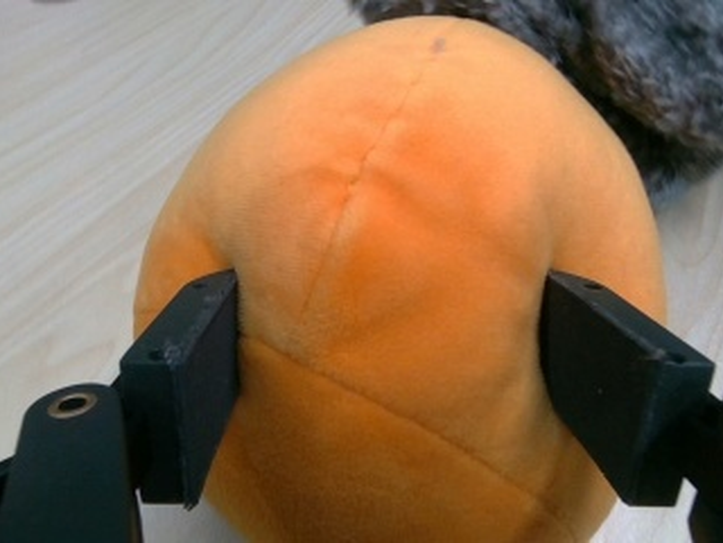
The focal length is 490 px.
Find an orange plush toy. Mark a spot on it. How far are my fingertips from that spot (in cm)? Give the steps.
Where the fingertips would meet: at (387, 304), depth ≈ 11.4 cm
Orange plush toy: at (414, 175), depth ≈ 8.1 cm
Forward = object depth - fingertip depth = 8.1 - 11.4 = -3.3 cm
Right of the fingertips ≈ 0.2 cm
Down from the fingertips ≈ -2.3 cm
Total distance = sqrt(forward^2 + right^2 + down^2) = sqrt((-3.3)^2 + 0.2^2 + (-2.3)^2) = 4.0 cm
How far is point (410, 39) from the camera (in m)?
0.094
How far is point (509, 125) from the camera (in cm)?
8.5
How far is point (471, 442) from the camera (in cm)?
8.0
